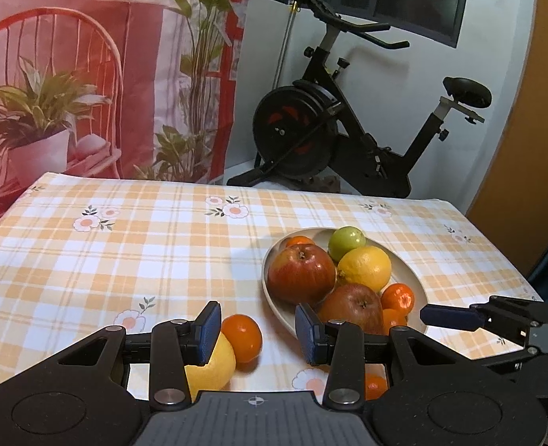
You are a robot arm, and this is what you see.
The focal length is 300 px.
Q: Determine the distance from pixel x=47, y=65 to pixel x=456, y=229.
[A] 0.52 m [B] 0.84 m
A: [B] 0.84 m
Q: Determine the distance from pixel x=67, y=86 to pixel x=119, y=351.
[A] 2.17 m [B] 1.10 m [C] 0.56 m
A: [C] 0.56 m
Q: Determine the distance from pixel x=18, y=192 to pixel x=101, y=18.
[A] 0.37 m [B] 0.17 m [C] 0.25 m [D] 0.12 m
A: [A] 0.37 m
Q: between pixel x=456, y=229 and pixel x=216, y=270 which is further from camera
[A] pixel x=456, y=229 [B] pixel x=216, y=270
A: [A] pixel x=456, y=229
Q: Is pixel x=101, y=18 less than 0.98 m away from where the picture was taken?
[A] Yes [B] No
A: [A] Yes
Q: How far away from the viewer does pixel x=47, y=65 sit?
[A] 0.35 m [B] 1.78 m [C] 1.04 m [D] 0.60 m
A: [A] 0.35 m
Q: Is pixel x=67, y=86 nearer to the camera than pixel x=119, y=351, or the other way round?
[A] pixel x=67, y=86 [B] pixel x=119, y=351
A: [B] pixel x=119, y=351
Q: Estimate the camera's range to pixel x=18, y=192.
[A] 0.76 m [B] 0.21 m [C] 1.47 m [D] 0.40 m
A: [D] 0.40 m
